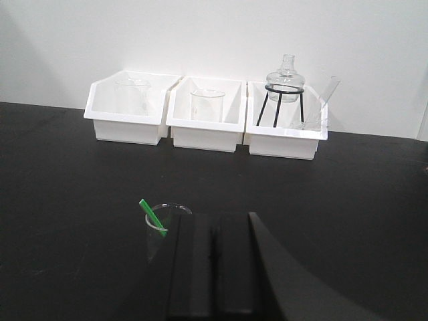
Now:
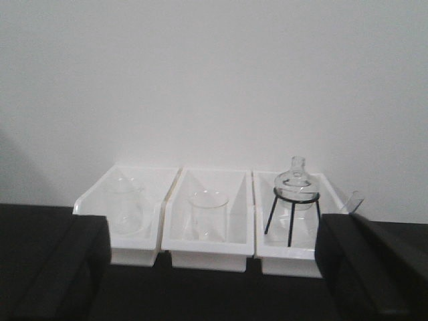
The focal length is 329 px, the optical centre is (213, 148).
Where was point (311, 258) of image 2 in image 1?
[293, 136]
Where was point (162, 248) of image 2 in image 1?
[166, 124]
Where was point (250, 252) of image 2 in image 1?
[240, 130]
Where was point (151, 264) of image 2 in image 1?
[155, 142]
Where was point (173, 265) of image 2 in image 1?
[174, 144]
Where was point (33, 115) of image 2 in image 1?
[50, 17]
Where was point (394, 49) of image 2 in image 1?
out of view
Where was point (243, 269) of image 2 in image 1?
[233, 150]
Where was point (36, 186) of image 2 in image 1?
[50, 87]
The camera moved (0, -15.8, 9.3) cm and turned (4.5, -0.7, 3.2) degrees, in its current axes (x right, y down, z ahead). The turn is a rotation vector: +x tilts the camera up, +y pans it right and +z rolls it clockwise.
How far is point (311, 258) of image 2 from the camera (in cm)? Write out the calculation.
In image 1: (293, 136)
Lens distortion: small
Corrected for the turn = (293, 136) rotated by (-4.5, 0.7, -3.2) degrees = (297, 157)
Shift in y = 157 - 258 = -101 px
Pixels from centre = 157 - 148 = 9 px
Depth = (focal length × move down - pixels from centre × move ahead) / shift = (329 × (-15.8) - 9 × 9.3) / (-101) = (-5198.2 - 83.7) / (-101) = -5281.9 / (-101) = 52.3 cm
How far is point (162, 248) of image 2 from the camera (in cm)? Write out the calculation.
In image 1: (166, 124)
Lens distortion: small
Corrected for the turn = (166, 124) rotated by (-4.5, 0.7, -3.2) degrees = (170, 152)
Shift in y = 152 - 248 = -96 px
Pixels from centre = 152 - 148 = 4 px
Depth = (focal length × move down - pixels from centre × move ahead) / shift = (329 × (-15.8) - 4 × 9.3) / (-96) = (-5198.2 - 37.2) / (-96) = -5235.4 / (-96) = 54.5 cm
